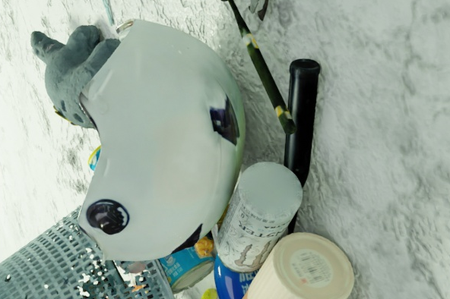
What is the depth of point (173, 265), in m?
0.869
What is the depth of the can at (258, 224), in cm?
67.4
